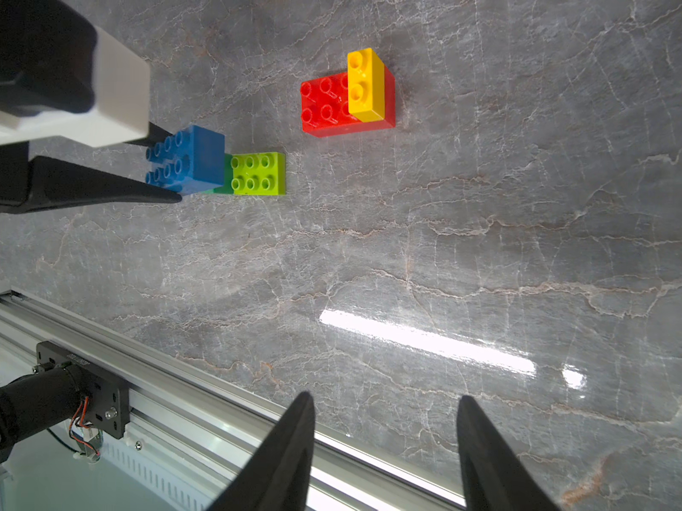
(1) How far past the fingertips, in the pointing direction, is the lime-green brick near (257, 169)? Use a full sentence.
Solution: The remaining forward travel before the fingers are even with the lime-green brick near (257, 169) is 17.2 cm.
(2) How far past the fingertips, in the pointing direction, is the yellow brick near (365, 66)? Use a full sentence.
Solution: The remaining forward travel before the fingers are even with the yellow brick near (365, 66) is 12.6 cm.
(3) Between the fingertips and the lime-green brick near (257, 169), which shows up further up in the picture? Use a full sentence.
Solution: The lime-green brick near (257, 169) is further up in the picture.
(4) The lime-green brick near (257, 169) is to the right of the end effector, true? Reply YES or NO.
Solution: NO
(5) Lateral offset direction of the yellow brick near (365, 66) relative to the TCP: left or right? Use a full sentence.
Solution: Horizontally, the yellow brick near (365, 66) is offset from the gripper to the left.
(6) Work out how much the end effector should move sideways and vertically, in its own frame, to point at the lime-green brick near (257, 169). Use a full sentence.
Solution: To line the gripper up with the lime-green brick near (257, 169) in its own frame, it should move 10.2 cm left and 3.7 cm up.
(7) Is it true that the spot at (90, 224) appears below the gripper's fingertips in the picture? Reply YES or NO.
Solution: NO.
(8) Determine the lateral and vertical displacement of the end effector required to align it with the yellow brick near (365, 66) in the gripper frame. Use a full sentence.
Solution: In the tool frame, pointing the fingers straight at the yellow brick near (365, 66) calls for a shift of 1.1 cm left and 10.1 cm up.
